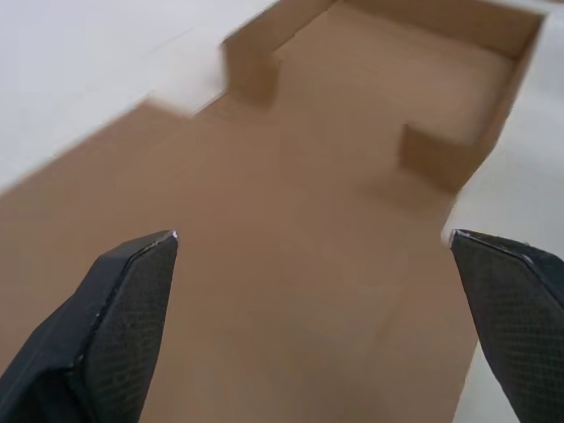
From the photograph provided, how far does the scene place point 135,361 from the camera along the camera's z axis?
72 mm

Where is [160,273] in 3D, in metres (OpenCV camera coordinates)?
(-0.027, 0.014, 0.088)

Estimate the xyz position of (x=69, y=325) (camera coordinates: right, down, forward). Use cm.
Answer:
(-3.2, 1.7, 6.0)

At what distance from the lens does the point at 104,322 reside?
61 mm

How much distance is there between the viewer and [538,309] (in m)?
0.07

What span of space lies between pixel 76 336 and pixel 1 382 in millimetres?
11

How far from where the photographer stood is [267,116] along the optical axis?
29.4 cm

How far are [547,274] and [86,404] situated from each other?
0.08 metres

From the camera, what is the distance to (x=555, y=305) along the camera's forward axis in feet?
0.21

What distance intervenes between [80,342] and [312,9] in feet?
1.30

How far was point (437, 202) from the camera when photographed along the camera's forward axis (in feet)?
0.81

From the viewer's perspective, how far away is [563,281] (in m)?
0.07

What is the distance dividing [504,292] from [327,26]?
0.37 m

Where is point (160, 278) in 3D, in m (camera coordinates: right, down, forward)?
(-0.027, 0.015, 0.088)

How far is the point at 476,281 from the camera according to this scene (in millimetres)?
90

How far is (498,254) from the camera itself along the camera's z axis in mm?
81
